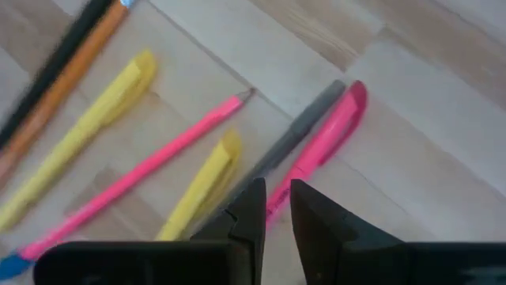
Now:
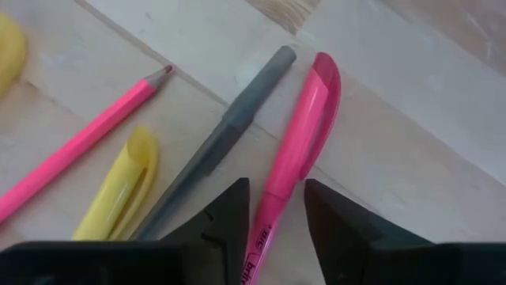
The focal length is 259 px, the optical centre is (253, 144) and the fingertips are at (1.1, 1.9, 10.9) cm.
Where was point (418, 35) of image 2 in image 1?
[438, 76]
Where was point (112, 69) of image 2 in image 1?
[212, 87]
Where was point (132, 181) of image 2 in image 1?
[221, 168]
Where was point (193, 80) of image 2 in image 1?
[268, 99]
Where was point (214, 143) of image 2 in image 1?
[282, 146]
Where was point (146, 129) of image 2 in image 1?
[236, 131]
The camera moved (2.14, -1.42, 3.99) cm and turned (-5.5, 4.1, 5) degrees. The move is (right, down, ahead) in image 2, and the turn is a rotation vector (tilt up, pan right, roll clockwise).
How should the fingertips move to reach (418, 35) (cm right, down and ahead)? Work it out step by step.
Same point in image 1: (438, 76)
Lens distortion: small
With the camera's turn undone = (438, 76) rotated by (5.5, -4.1, -5) degrees = (409, 37)
Shift in x = 409 − 418 = -9 px, too small to triangulate
Estimated depth ≈ 11.9 cm
Right of the camera ≈ 7.7 cm
Down from the camera ≈ -5.1 cm
From the fingertips = (right, down, depth) − fingertips = (7.7, -5.1, 11.9) − (1.1, 1.9, 10.9) = (6.6, -7.0, 1.0) cm
Between the fingers? no
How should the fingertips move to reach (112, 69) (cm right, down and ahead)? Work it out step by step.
Same point in image 1: (212, 87)
Lens distortion: small
With the camera's turn undone = (212, 87) rotated by (5.5, -4.1, -5) degrees = (185, 64)
Shift in x = 185 − 112 = 73 px
Pixels from centre = 185 − 253 = -68 px
Depth = (focal length × move right − pixels from centre × move ahead) / shift = (259 × 2.14 − (-68) × 3.99) / 73 = (554.26 − (-271.32)) / 73 = 825.58 / 73 = 11.3 cm
Right of the camera = (x − centre x) × depth / focal length = (112 − 253) × 11.3 / 259 = -6.2 cm
Down from the camera = (y − centre y) × depth / focal length = (69 − 144) × 11.3 / 259 = -3.3 cm
From the fingertips = (right, down, depth) − fingertips = (-6.2, -3.3, 11.3) − (1.1, 1.9, 10.9) = (-7.3, -5.2, 0.4) cm
Between the fingers? no
